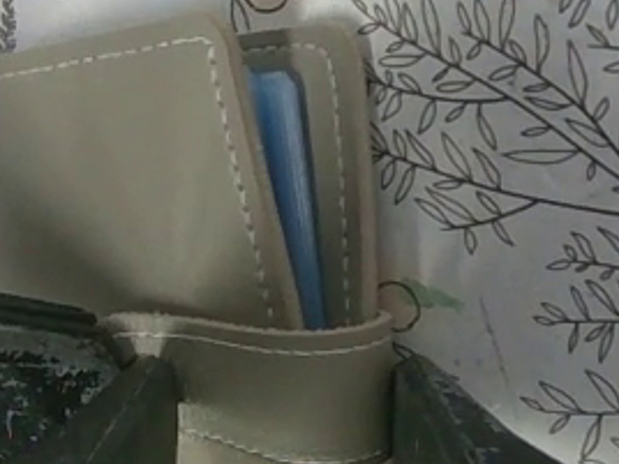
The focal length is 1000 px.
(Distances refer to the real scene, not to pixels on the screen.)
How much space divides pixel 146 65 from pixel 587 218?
6.3 centimetres

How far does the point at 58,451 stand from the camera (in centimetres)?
10.2

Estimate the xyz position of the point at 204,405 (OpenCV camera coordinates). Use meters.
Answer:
(-0.016, 0.026, 0.147)

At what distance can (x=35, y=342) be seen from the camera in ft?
0.467

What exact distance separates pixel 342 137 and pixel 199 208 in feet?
0.075

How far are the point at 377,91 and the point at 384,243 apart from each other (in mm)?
23

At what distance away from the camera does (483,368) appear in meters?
0.145

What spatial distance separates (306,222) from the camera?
0.142m

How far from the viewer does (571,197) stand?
0.434 ft

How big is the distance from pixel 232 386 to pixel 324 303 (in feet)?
0.059

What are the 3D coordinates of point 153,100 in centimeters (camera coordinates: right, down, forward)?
(-2.2, -1.8, 14.0)

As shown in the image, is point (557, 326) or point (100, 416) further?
point (557, 326)

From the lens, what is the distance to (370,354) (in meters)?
0.139

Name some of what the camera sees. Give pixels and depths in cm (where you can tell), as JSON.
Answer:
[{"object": "holder", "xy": [98, 165], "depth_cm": 14.9}, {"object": "blue credit card", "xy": [282, 153], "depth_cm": 14.1}, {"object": "strap band", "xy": [282, 384]}]

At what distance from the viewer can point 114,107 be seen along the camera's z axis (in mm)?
144

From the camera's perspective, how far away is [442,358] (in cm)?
14.9
